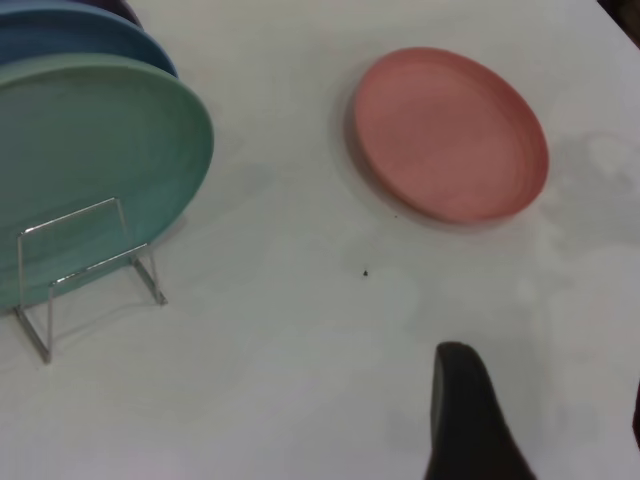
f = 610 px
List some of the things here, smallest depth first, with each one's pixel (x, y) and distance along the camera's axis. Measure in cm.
blue plate: [28, 29]; 30.3 cm
green plate: [79, 131]; 33.2 cm
pink plate: [441, 130]; 60.7 cm

